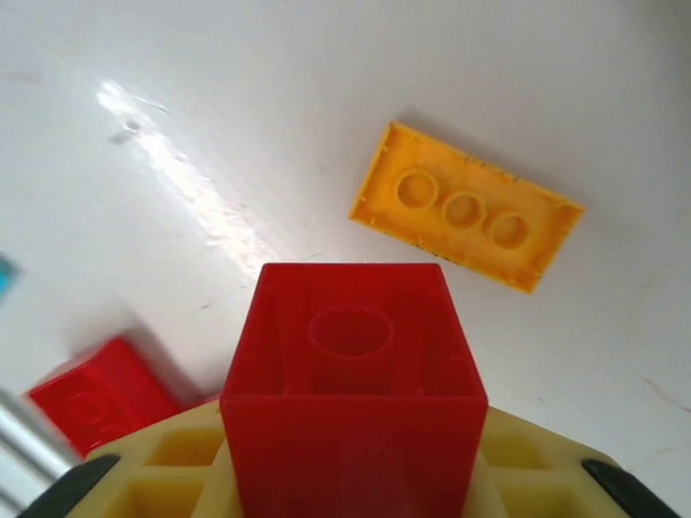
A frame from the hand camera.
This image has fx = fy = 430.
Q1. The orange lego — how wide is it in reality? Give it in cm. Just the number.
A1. 3.1

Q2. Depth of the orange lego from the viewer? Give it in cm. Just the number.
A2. 13.0

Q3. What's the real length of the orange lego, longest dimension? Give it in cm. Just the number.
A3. 6.3

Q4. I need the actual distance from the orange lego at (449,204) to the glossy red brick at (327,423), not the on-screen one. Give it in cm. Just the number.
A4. 9.2

